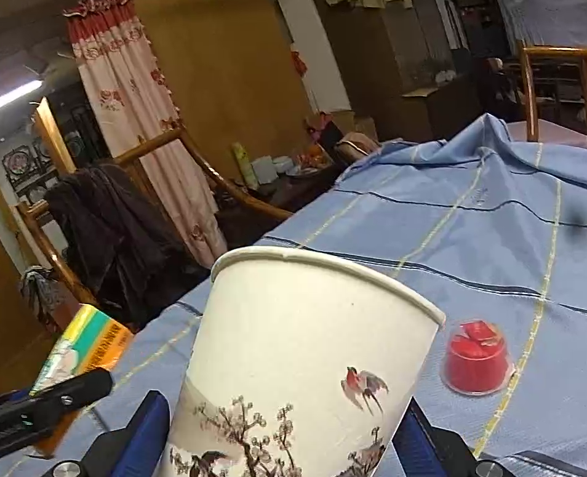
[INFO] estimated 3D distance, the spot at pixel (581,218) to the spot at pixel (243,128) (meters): 2.03
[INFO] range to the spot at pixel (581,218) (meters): 0.37
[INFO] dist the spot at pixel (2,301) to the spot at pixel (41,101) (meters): 2.78
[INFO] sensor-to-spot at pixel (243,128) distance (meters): 2.19
